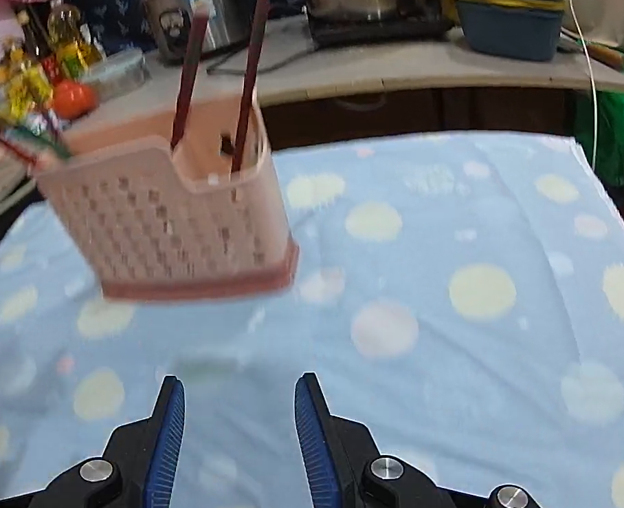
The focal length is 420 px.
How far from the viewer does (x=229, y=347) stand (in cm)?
29.5

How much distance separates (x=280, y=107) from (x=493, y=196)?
437mm

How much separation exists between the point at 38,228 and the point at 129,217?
1.018ft

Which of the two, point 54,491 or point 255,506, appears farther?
point 255,506

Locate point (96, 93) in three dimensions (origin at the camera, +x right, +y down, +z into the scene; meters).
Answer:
(-0.437, -0.349, 0.769)

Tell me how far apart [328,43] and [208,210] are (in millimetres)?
608

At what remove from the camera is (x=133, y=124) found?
0.999 ft

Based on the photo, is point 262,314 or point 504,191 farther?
point 504,191

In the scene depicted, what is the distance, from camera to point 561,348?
0.247m

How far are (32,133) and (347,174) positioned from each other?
1.000 ft

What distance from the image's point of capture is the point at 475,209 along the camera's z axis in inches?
14.55

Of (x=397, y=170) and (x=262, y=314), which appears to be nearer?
(x=262, y=314)

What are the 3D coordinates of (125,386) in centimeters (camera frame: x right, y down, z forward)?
(-13.5, 9.7, 28.1)

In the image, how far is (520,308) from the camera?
27.7cm

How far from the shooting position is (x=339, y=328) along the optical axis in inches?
11.56

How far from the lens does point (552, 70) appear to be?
0.582 meters

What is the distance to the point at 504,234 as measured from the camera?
338 millimetres

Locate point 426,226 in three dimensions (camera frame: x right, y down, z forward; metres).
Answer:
(0.100, -0.025, 0.361)

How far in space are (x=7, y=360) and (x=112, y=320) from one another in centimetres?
12.1

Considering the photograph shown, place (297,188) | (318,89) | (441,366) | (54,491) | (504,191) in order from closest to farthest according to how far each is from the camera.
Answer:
1. (54,491)
2. (441,366)
3. (504,191)
4. (297,188)
5. (318,89)

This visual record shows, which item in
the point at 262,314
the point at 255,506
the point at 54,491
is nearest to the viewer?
the point at 54,491

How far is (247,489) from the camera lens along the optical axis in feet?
0.699

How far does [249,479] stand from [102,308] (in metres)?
0.221
